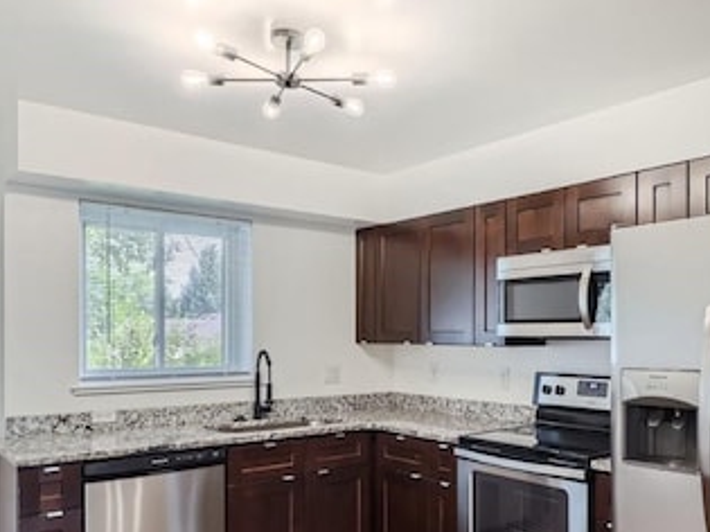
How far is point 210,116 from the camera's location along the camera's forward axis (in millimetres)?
3700

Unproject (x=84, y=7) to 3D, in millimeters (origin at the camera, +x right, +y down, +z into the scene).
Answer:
(-877, -844, 2559)

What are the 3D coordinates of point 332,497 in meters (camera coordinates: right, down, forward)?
(-0.12, 1.33, 3.93)

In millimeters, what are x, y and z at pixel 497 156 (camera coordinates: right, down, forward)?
(819, -614, 3951)

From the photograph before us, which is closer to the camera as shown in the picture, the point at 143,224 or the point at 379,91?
the point at 379,91

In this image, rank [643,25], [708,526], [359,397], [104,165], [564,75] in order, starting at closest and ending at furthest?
[708,526] < [643,25] < [564,75] < [104,165] < [359,397]

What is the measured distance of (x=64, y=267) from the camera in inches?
153

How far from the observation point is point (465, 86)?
3.12 meters

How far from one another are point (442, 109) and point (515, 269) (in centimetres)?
87

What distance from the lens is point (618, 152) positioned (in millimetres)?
3233

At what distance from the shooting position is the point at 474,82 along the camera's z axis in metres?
3.06

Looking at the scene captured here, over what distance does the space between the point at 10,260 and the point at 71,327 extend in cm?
43

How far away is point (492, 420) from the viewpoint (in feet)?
13.4

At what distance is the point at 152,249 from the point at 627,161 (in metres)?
2.68

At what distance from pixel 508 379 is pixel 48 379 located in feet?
8.17

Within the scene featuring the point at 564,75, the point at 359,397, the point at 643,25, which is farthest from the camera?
the point at 359,397

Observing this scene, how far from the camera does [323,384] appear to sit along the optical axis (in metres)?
4.72

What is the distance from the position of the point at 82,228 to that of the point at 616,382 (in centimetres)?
295

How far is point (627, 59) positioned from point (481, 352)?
6.82 ft

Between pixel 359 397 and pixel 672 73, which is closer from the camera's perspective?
pixel 672 73

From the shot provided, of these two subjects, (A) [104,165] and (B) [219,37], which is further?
(A) [104,165]

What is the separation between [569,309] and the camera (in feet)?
10.5

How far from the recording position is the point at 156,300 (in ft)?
13.9
